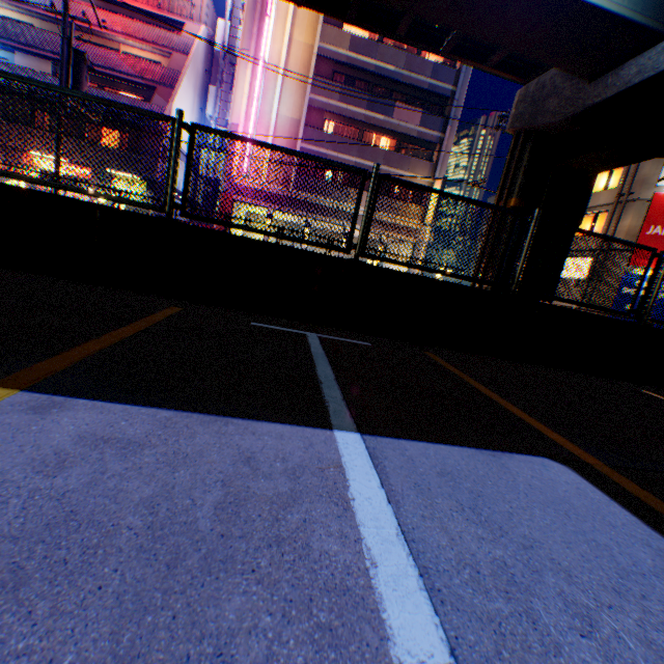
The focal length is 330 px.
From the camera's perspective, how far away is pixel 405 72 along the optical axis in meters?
23.1

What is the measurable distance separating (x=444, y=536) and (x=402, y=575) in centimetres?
25

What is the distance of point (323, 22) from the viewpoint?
22.9 m

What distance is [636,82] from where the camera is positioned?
834 centimetres

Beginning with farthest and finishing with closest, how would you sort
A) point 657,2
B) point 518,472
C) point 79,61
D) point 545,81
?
point 79,61, point 545,81, point 657,2, point 518,472

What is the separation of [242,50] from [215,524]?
94.7 ft

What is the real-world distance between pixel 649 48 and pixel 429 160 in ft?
62.8

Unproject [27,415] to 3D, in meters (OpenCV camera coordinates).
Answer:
(-1.15, 0.31, 1.25)

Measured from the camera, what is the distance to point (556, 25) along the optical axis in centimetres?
816

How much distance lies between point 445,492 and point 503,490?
12.2 inches

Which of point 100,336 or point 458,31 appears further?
point 458,31

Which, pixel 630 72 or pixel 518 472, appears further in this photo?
pixel 630 72

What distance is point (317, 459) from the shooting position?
4.51 ft

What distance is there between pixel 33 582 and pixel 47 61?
33.9 meters

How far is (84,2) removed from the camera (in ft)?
82.0

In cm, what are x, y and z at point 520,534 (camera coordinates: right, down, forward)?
(67, 72, 118)

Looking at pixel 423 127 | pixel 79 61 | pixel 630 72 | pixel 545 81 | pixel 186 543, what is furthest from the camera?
pixel 423 127

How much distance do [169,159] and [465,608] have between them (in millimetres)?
5102

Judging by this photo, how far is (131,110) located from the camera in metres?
4.09

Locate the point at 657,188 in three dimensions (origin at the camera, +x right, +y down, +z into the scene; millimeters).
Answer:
(19089, -8433, 19484)

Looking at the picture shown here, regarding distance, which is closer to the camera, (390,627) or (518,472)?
(390,627)

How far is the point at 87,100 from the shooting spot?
401 cm

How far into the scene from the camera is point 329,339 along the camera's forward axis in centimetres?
371
